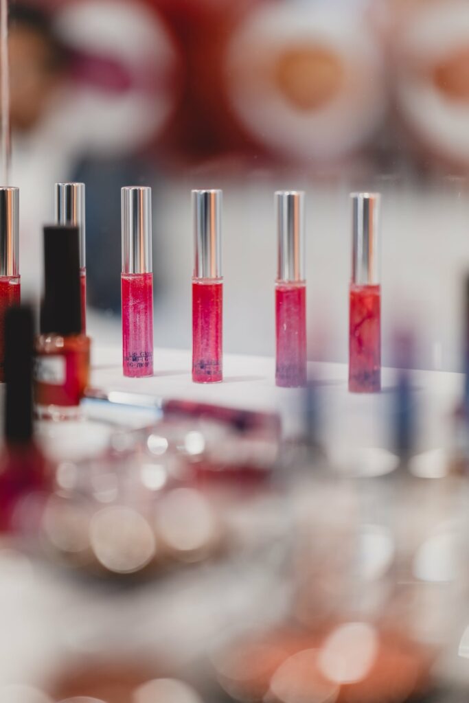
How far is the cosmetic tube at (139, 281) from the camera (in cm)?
73.0
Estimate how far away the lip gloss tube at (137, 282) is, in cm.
73.0
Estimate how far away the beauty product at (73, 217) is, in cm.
75.2
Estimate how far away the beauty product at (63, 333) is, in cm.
63.9
